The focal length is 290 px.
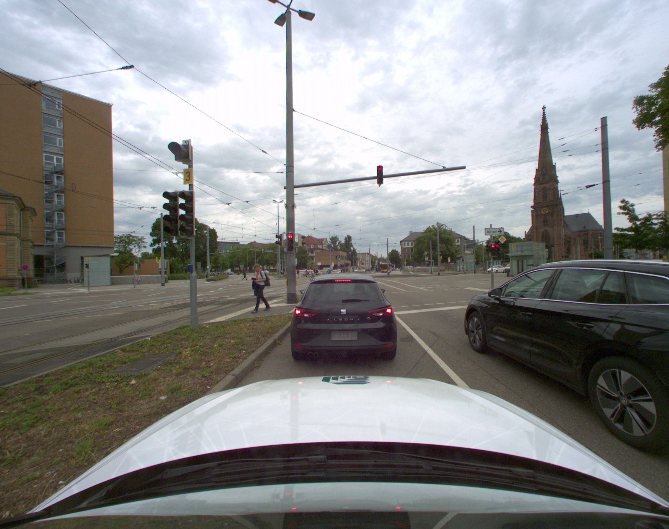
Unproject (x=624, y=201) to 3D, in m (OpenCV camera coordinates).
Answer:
(20.96, -4.49, 20.28)

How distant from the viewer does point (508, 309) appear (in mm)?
4246

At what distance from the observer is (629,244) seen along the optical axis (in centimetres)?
1999

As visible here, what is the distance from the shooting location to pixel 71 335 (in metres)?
7.86

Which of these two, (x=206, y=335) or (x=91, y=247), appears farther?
(x=91, y=247)

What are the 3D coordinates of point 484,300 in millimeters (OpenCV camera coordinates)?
(2582, 603, 4846)

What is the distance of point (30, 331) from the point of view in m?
8.61

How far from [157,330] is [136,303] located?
33.2 ft

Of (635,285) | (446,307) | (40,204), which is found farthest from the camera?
(40,204)

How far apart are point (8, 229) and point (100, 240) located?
2979 centimetres

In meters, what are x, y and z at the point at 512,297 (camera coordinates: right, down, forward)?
(2.71, 0.50, 4.29)

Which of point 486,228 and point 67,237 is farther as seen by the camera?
point 67,237

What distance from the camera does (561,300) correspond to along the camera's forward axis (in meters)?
3.26

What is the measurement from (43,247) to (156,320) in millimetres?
68003

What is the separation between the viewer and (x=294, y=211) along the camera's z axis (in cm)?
1334

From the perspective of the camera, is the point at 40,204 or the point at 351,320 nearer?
the point at 351,320

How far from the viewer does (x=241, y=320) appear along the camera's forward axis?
841 centimetres

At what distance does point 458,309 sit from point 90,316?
46.3ft

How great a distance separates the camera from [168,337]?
657 centimetres

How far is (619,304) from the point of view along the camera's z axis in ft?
8.59

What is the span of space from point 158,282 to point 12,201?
774 inches

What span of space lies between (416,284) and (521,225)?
568 inches

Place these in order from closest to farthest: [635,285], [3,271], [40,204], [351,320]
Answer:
[635,285], [351,320], [3,271], [40,204]
